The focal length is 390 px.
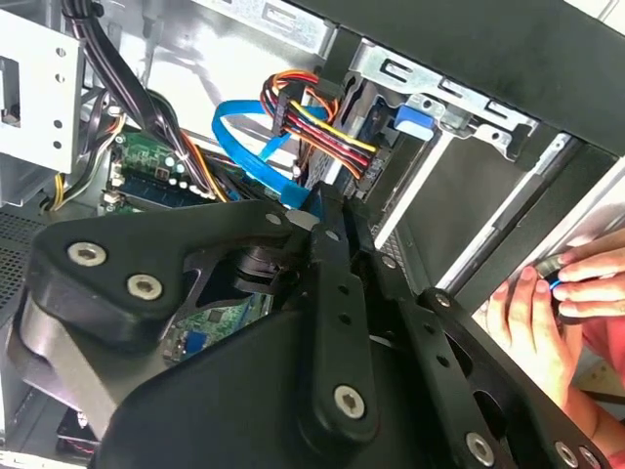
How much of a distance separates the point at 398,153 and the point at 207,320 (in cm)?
34.2

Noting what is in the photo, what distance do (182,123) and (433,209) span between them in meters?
0.220

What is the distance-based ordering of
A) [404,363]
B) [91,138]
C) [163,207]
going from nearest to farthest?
[404,363] < [91,138] < [163,207]

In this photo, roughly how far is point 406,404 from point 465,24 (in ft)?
0.410

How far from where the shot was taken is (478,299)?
210 mm

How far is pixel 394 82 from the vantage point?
14.9 centimetres

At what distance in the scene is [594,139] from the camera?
0.515 feet

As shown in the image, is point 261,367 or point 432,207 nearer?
point 261,367

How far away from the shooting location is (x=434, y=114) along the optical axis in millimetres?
167

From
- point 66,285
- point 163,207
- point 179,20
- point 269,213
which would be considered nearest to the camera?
point 66,285

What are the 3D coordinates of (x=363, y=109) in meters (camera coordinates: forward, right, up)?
(0.180, 0.025, 0.057)

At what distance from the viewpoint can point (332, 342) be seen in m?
0.073

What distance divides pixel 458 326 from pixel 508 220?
3.89 inches

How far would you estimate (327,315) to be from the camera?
79mm

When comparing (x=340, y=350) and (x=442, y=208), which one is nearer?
(x=340, y=350)

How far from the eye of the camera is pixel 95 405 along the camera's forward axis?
6.2cm

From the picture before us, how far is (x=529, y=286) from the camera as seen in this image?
41.6cm

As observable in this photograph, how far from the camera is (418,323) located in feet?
0.304

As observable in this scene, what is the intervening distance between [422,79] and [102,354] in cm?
13.9

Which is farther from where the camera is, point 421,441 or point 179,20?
point 179,20

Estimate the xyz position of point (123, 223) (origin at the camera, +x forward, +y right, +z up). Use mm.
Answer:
(80, -39, 2)

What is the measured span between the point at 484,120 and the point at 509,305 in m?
0.328

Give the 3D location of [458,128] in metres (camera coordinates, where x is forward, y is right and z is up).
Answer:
(0.174, 0.067, 0.047)
